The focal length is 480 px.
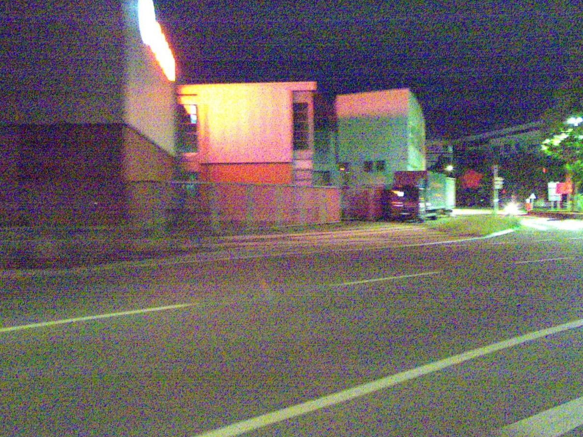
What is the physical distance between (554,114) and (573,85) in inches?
127

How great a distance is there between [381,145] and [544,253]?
33.9 meters

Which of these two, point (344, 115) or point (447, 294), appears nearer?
point (447, 294)

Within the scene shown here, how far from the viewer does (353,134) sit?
47.2 meters

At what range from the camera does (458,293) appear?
304 inches

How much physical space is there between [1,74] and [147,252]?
12.3m

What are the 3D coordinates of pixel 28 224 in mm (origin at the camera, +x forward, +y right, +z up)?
(15790, -9116, -216)

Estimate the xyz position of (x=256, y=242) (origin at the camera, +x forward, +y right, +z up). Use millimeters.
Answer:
(14654, -1099, -698)

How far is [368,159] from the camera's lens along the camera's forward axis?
47.0 meters

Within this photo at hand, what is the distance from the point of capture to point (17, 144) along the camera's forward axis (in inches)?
710

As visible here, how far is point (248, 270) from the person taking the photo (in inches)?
359

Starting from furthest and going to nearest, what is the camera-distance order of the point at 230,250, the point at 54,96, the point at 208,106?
the point at 208,106
the point at 54,96
the point at 230,250

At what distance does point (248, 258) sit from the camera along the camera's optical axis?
1086cm

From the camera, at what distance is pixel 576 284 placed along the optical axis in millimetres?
9011

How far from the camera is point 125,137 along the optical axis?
19.0 m

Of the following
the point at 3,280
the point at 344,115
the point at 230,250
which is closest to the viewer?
the point at 3,280

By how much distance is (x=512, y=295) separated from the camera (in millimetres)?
7825

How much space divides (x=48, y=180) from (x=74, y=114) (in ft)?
8.97

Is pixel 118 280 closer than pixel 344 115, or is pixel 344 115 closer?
pixel 118 280

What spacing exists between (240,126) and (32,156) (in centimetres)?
1744

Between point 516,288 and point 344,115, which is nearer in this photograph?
point 516,288

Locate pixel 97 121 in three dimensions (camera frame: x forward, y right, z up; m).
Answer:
(18.39, -7.76, 3.71)

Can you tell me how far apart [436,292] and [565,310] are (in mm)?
1615
